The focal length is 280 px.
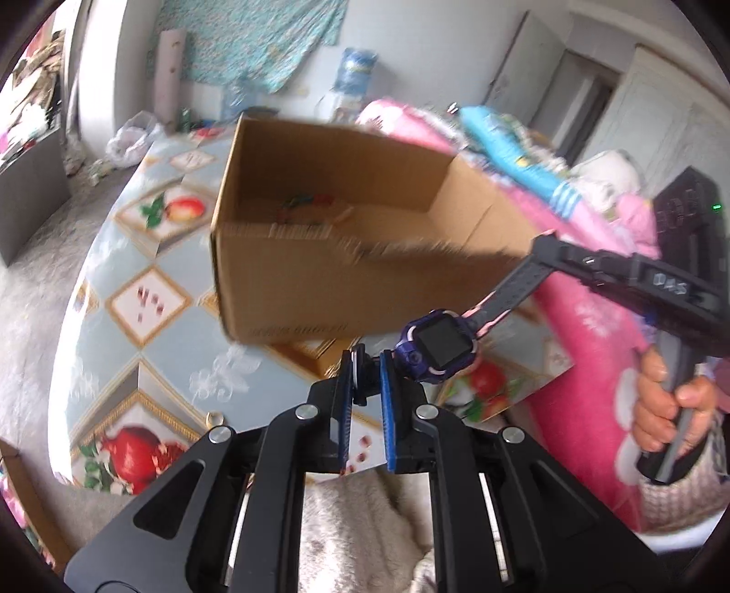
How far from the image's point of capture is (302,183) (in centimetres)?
33.9

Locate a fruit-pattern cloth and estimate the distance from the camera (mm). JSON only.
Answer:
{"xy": [151, 292], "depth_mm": 202}

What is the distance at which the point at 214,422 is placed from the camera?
6.29 inches

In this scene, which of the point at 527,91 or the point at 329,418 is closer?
the point at 329,418

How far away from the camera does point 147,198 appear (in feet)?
0.90

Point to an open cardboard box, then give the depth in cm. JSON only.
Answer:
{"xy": [320, 292], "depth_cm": 17.4}

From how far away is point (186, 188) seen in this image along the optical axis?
31.0 cm

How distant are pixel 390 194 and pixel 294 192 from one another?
0.14 m

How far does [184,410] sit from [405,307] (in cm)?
18.8

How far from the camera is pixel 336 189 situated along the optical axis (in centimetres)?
36.1

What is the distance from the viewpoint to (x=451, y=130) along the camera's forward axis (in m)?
0.75

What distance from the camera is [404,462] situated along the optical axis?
6.4 centimetres

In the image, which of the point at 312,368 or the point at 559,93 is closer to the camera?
the point at 312,368

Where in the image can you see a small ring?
(213, 418)

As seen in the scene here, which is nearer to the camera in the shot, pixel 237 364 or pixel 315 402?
pixel 315 402

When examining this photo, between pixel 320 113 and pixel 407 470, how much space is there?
2.38 m

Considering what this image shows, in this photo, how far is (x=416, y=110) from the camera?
855mm

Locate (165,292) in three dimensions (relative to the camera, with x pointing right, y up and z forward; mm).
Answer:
(-185, -2, 209)

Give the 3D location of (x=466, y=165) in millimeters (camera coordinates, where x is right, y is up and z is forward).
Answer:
(138, 174, 347)

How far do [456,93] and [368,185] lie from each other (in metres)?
2.43
